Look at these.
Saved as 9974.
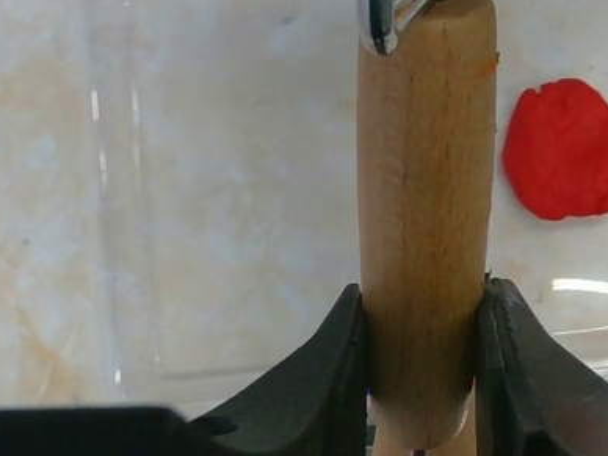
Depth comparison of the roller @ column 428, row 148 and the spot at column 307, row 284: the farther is the spot at column 307, row 284.
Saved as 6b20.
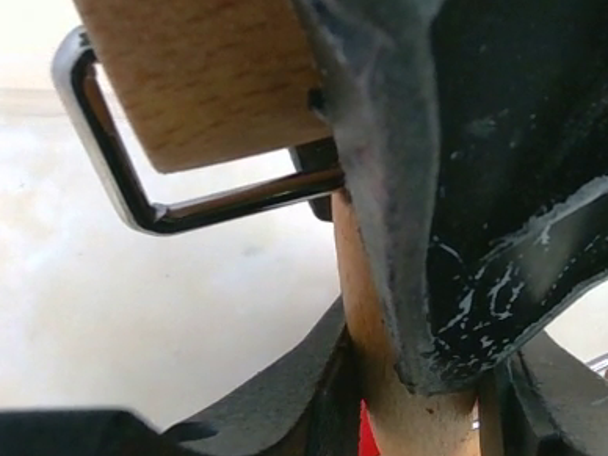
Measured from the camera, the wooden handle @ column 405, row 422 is 12.1 cm away.
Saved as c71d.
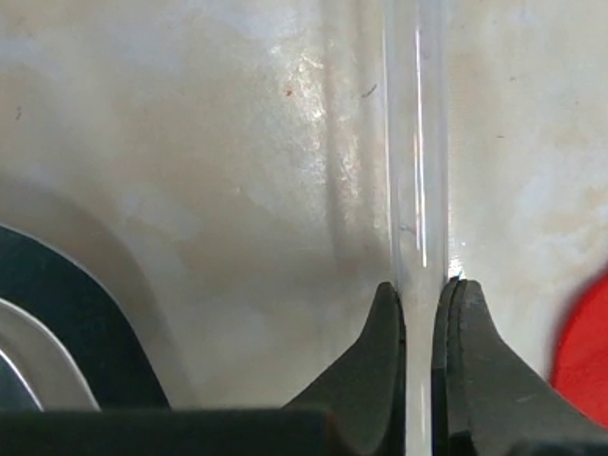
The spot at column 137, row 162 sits 13.4 cm from the camera.
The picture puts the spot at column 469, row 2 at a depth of 15.1 cm.
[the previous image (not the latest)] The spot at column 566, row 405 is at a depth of 8.2 cm.
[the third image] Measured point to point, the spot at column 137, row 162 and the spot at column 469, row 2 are 8.1 cm apart.
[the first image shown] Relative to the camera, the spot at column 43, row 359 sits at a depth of 38.3 cm.
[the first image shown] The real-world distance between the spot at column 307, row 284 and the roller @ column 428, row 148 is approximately 24.3 cm.
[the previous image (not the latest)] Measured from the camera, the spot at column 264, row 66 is 6.5 cm away.
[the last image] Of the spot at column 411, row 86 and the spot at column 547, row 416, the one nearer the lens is the spot at column 547, row 416.
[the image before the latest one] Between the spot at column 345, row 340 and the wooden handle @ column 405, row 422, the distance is 2.0 cm.
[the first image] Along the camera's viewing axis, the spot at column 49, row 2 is 39.3 cm out.
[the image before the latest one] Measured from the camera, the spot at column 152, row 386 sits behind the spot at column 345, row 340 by 13.8 cm.
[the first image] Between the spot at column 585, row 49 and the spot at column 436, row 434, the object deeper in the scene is the spot at column 585, row 49.
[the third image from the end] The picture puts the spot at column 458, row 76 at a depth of 9.8 cm.
